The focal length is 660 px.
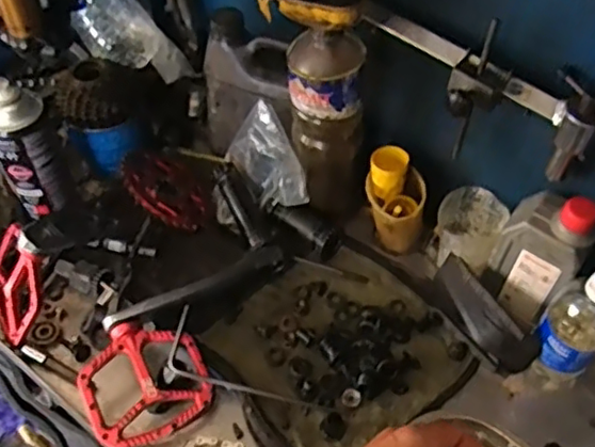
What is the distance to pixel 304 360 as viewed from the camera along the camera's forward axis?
678mm

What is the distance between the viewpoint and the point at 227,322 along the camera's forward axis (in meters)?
0.710

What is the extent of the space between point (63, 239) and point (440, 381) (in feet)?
1.352

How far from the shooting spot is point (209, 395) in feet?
2.075

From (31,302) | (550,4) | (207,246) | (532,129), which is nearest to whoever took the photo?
(550,4)

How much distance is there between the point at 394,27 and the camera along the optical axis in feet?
2.024

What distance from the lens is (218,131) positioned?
2.622 ft

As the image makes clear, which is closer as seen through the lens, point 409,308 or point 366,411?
point 366,411

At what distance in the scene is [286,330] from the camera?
696 mm

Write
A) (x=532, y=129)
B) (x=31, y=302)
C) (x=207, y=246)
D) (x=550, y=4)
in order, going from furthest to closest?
(x=207, y=246)
(x=31, y=302)
(x=532, y=129)
(x=550, y=4)

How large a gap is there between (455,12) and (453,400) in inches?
14.81

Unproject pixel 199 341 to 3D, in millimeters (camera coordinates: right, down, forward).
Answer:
(-97, 118, 656)

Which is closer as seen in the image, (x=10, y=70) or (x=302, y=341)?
(x=302, y=341)

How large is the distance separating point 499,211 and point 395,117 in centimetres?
15.1

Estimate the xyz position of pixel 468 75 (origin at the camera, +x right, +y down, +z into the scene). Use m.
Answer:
(0.148, -0.128, 0.567)

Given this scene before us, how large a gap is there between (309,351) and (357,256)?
133 mm

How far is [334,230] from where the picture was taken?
0.742m

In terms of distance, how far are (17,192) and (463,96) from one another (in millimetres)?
492

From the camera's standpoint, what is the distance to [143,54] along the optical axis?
0.877m

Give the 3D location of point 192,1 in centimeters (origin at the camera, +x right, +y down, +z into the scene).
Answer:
(-12.8, -27.1, 82.5)

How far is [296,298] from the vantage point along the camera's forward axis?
72.5 centimetres

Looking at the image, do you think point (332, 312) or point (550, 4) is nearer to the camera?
point (550, 4)

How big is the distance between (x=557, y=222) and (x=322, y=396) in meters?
0.282
